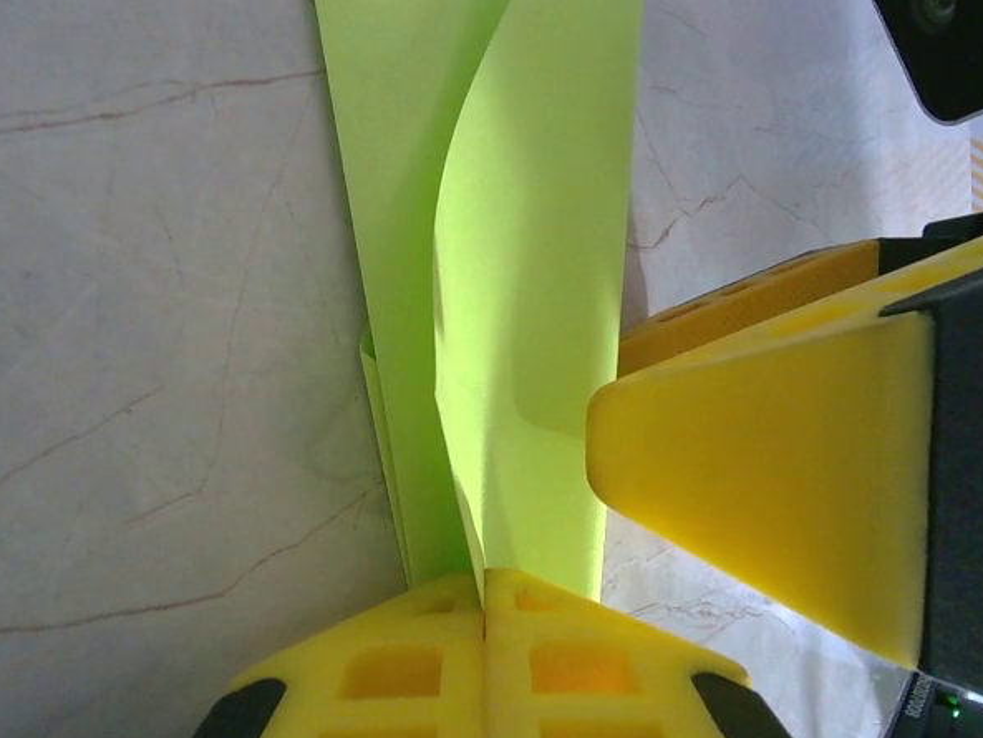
Compute the lateral displacement of the paper at <537, 174> from the center of the fingertips. [cm]
Answer:
0.8 centimeters to the right
how far in front of the tool tip is the paper at <537, 174>, along the approach
[cm]
Answer:
3.1 centimeters
In the gripper's frame of reference, is the paper at <537, 174> up or down from the jaws' axis, and how much (cm)?
Answer:
5.5 centimeters up
